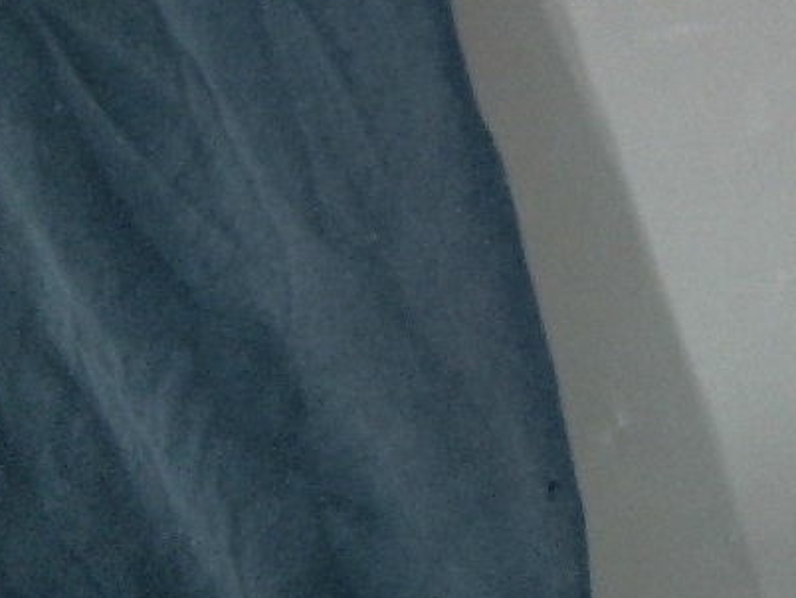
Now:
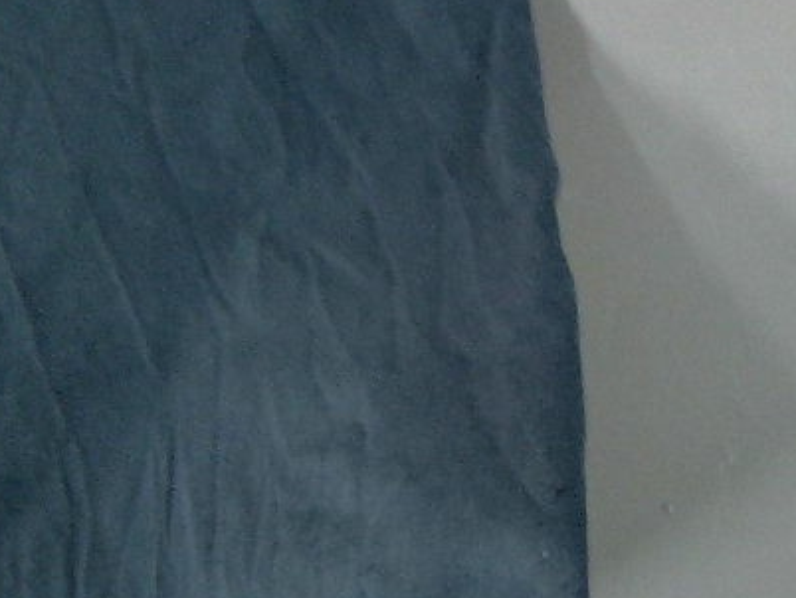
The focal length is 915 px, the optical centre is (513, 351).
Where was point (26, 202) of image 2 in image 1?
out of view
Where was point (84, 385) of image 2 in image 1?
out of view
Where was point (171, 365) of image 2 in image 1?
out of view
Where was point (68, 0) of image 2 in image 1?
out of view
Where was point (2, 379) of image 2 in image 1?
out of view
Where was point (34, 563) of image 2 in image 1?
out of view
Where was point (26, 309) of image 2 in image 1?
out of view
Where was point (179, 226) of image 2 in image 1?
out of view
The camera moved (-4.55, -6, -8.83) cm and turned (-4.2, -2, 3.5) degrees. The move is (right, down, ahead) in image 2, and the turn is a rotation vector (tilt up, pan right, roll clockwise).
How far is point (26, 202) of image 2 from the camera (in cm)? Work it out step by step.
Match in image 1: out of view, so can't triangulate
Depth by eye ≈ 29.3 cm
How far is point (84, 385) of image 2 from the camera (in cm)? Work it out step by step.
Match in image 1: out of view, so can't triangulate
Depth by eye ≈ 28.7 cm
